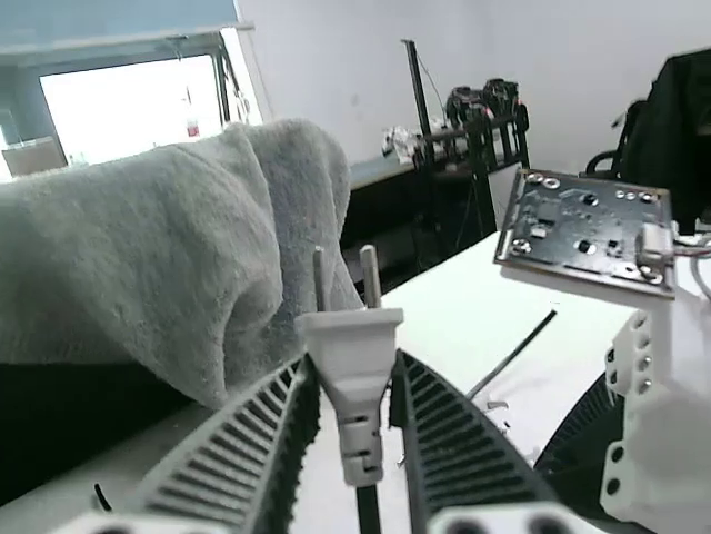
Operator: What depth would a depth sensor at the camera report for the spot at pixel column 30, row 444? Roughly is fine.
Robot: About 39 cm
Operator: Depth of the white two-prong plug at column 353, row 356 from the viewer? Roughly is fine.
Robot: About 12 cm
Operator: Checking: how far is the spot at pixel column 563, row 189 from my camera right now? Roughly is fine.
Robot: About 14 cm
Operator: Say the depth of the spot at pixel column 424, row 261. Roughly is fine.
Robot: About 207 cm
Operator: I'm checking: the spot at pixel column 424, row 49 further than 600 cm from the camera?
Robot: No
